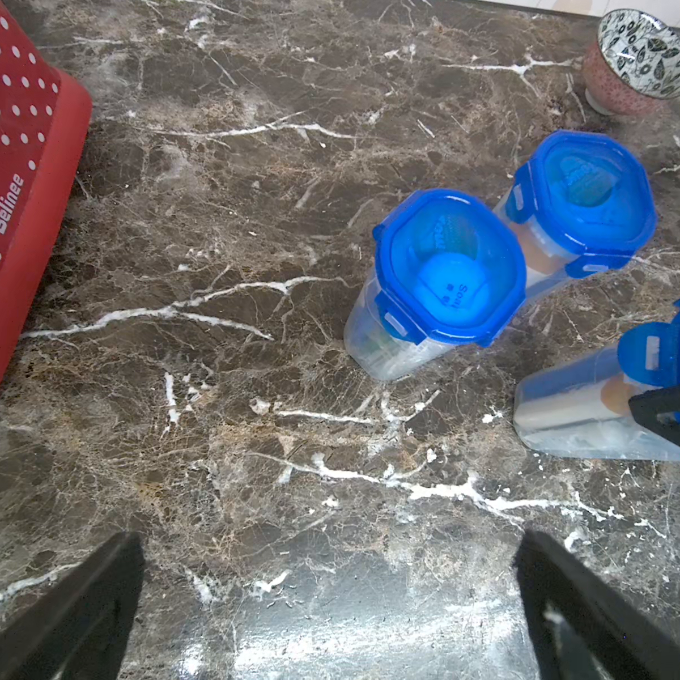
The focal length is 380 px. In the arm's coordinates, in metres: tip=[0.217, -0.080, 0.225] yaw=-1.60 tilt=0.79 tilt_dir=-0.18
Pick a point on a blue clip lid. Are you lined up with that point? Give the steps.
Blue clip lid: pixel (449, 256)
Going straight down, the gripper lands at: (289, 498)
Gap right in the picture: about 0.075 m
Gap up in the picture: about 0.122 m
Picture right, in the arm's axes = (cos(yaw), sin(yaw)) = (cos(-1.60), sin(-1.60)) = (-0.029, -1.000)
Picture up, in the arm's axes = (-sin(yaw), cos(yaw)) = (1.000, -0.029)
Move = gap right * picture right + gap up * picture up = 0.075 * (-0.029, -1.000) + 0.122 * (1.000, -0.029) = (0.120, -0.079) m
Target = tip + move = (0.217, -0.080) + (0.120, -0.079) = (0.337, -0.159) m
Distance to move = sqrt(0.120^2 + (-0.079)^2) = 0.144 m
Lined up (within 0.02 m)? 0.144 >= 0.02, so no
